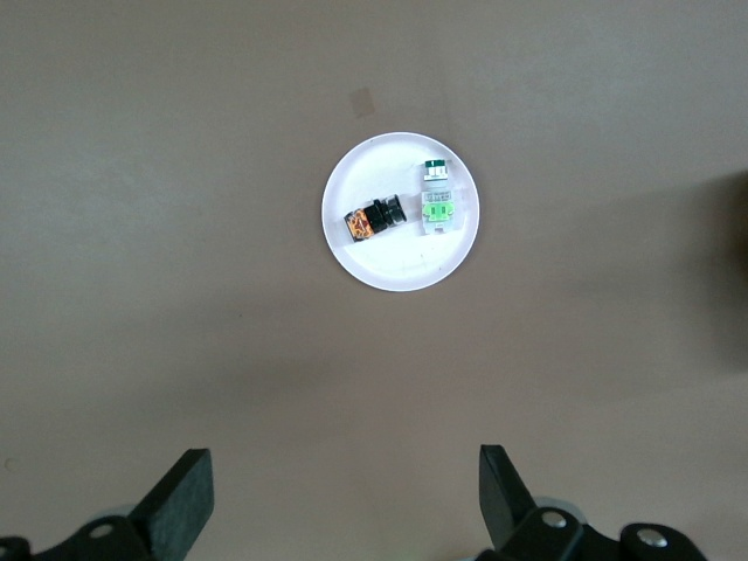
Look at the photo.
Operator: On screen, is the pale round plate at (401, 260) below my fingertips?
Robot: no
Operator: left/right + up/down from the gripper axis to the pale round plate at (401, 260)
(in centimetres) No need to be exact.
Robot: 4 right; 6 up
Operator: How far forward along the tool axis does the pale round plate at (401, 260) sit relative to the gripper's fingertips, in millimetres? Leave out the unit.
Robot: 402
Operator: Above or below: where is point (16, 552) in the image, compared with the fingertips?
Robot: below
